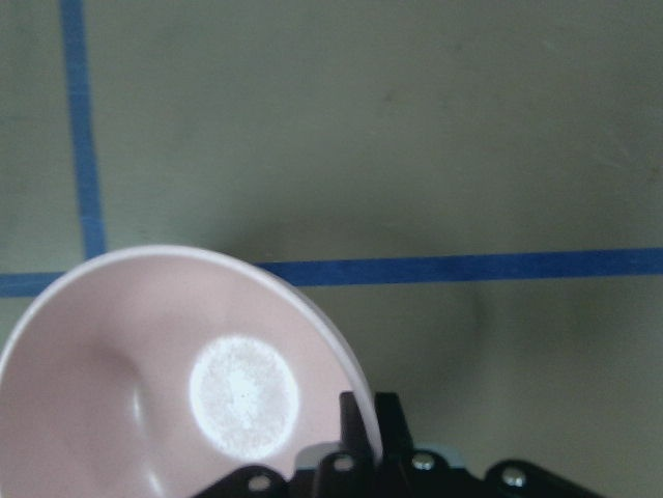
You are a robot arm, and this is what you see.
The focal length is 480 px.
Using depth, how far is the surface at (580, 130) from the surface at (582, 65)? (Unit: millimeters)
Around 24 mm.
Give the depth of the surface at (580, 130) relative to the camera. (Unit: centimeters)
Around 18.6 cm.
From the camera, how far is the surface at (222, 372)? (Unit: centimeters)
Around 20.4 cm.
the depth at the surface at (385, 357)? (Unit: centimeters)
Around 19.7 cm.
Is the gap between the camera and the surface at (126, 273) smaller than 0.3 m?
Yes.
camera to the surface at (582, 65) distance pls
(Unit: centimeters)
Around 18.4 cm.
